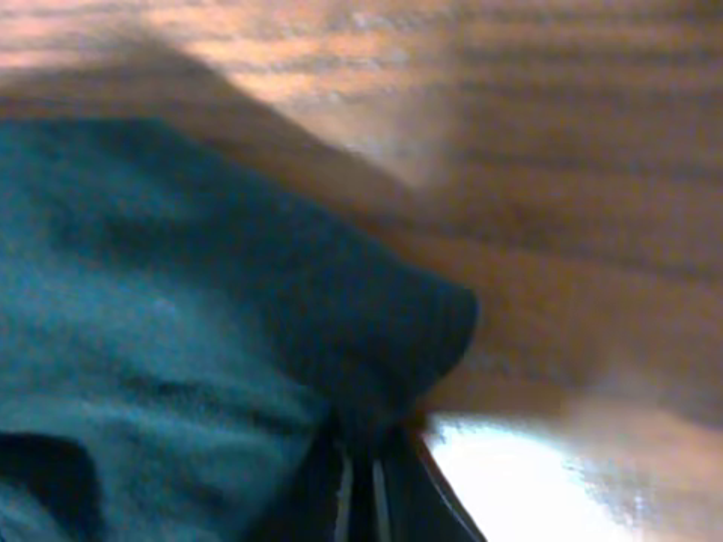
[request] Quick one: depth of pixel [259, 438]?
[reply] The depth is 4.2 in.
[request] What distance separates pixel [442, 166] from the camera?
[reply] Close to 3.6 in.
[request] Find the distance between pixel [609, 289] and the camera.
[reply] Around 3.5 in.
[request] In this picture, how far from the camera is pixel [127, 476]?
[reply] It's about 4.7 in away.
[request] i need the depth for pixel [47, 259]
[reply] I'd estimate 4.3 in.
